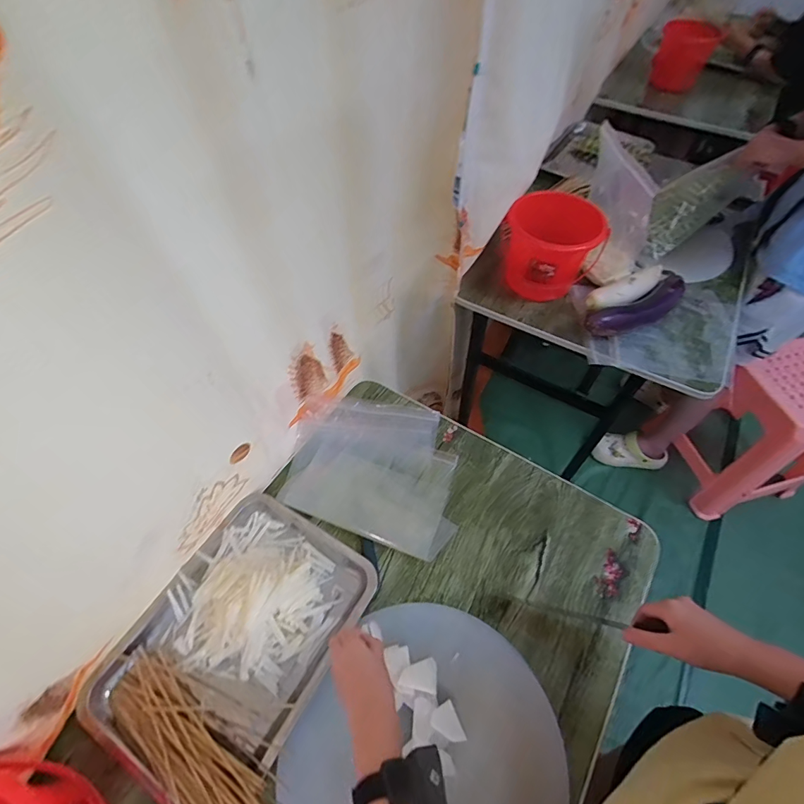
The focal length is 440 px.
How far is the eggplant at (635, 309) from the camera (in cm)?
94.3
